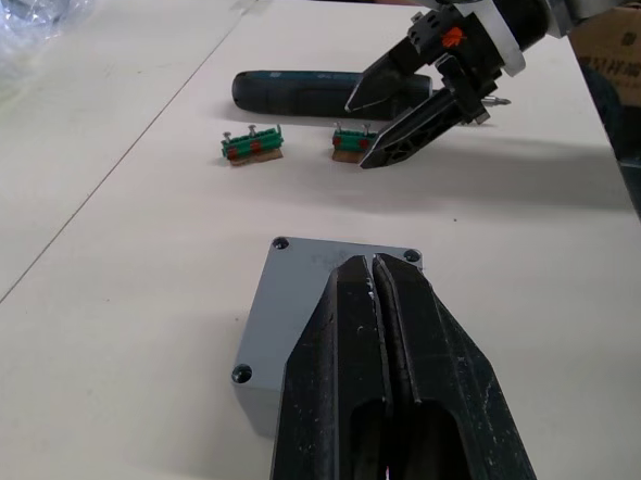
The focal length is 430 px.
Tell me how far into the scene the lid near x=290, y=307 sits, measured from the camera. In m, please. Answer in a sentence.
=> From the lens, the lid near x=290, y=307 is about 0.182 m away.
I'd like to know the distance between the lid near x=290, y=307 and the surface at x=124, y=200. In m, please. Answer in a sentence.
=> Taking depth into account, the lid near x=290, y=307 and the surface at x=124, y=200 are 0.189 m apart.
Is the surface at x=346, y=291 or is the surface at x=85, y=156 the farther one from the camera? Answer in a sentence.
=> Between the surface at x=346, y=291 and the surface at x=85, y=156, the object deeper in the scene is the surface at x=85, y=156.
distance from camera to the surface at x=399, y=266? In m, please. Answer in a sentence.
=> In this image, the depth of the surface at x=399, y=266 is roughly 0.082 m.
